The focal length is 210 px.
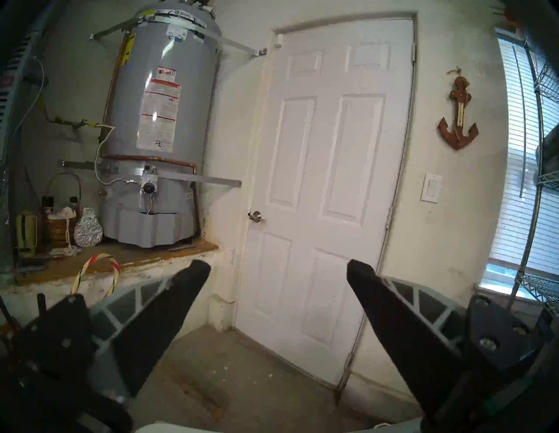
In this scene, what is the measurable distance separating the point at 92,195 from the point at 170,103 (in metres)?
0.717

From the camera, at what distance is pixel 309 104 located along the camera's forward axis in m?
1.136

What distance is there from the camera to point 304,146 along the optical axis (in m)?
1.163

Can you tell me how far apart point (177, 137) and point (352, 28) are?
113.5 centimetres

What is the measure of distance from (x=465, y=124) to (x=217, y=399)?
5.552ft

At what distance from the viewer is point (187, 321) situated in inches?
52.68

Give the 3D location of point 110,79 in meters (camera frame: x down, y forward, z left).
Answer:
(-0.783, 0.997, 0.965)

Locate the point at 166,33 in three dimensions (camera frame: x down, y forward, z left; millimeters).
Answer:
(-1004, 968, 617)

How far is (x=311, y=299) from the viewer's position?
1173 mm

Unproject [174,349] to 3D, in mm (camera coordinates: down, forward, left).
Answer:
(830, 1188, 638)

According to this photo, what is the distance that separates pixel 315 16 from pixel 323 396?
217.5 centimetres

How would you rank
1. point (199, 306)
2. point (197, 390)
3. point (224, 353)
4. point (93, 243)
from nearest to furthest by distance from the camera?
point (197, 390) < point (93, 243) < point (224, 353) < point (199, 306)

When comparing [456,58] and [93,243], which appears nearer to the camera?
[456,58]

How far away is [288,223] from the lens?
1.238 meters

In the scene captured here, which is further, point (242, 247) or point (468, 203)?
point (242, 247)

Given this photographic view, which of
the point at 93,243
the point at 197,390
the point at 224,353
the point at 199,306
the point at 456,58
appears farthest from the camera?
the point at 199,306

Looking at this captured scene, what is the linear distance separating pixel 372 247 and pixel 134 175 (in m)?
1.264

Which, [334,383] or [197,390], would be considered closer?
[197,390]

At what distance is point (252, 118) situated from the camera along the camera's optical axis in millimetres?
1316

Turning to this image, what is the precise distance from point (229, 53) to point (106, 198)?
1.277 metres

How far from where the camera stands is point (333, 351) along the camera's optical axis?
1.107m

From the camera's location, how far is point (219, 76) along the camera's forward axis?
1.448m

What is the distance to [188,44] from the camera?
1.055m
